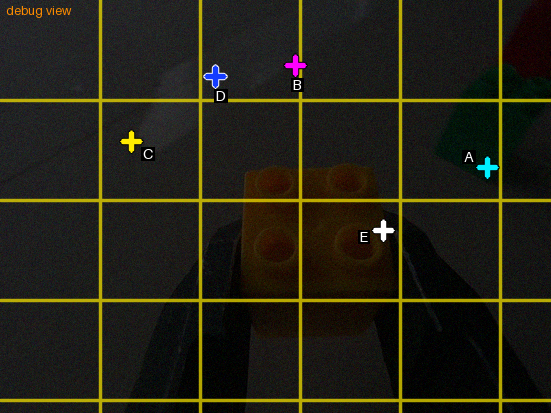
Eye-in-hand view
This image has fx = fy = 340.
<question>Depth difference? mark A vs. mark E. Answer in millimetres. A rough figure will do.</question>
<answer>90</answer>
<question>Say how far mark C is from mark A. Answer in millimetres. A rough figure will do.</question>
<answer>195</answer>
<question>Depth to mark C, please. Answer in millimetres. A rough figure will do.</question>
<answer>201</answer>
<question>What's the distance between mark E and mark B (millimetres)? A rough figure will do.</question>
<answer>206</answer>
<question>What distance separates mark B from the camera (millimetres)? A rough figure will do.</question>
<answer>251</answer>
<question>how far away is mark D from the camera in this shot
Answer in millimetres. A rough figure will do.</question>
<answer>245</answer>
